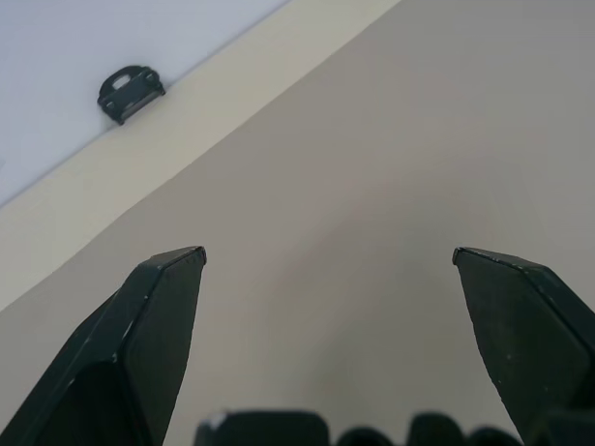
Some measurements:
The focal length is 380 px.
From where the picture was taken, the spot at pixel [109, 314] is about 63 millimetres away.
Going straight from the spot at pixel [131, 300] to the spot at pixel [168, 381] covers 18 millimetres.
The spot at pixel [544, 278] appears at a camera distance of 72 millimetres.
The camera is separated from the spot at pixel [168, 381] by 71 millimetres.
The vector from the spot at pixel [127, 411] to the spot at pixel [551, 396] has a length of 72 millimetres.
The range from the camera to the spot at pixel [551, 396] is 65 millimetres.
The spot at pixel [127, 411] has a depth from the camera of 61 millimetres.
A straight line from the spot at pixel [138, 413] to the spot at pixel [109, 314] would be 17 millimetres long.
